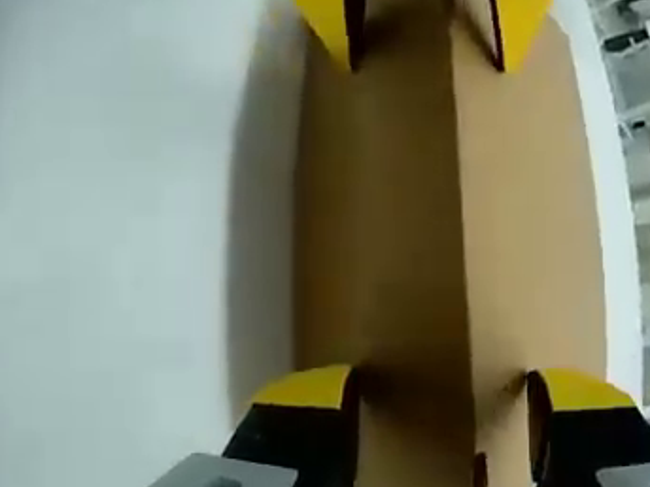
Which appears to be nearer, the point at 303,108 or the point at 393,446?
the point at 393,446

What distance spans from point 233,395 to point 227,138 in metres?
0.107

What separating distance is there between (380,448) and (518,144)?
11.8 cm

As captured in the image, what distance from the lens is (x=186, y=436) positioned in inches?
5.55

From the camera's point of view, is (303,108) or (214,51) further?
(303,108)

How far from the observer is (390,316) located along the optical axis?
12.1 cm

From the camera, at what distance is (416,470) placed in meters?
0.107

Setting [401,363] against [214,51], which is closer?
[401,363]

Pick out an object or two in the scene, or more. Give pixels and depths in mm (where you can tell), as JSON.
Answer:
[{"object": "white table", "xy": [44, 150]}, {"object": "brown cardboard shoe box", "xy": [431, 206], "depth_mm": 112}]

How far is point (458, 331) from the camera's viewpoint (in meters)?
0.101

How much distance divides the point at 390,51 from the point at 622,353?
2.346ft

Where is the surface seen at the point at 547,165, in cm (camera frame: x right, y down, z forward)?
(9.0, -3.1, 14.2)

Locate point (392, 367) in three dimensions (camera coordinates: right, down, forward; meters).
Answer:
(0.019, 0.038, 0.118)

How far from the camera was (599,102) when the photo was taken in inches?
24.78

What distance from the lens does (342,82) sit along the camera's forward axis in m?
0.158

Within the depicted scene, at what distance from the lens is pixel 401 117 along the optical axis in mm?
126

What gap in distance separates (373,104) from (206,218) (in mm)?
80

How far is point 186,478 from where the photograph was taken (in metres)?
0.062
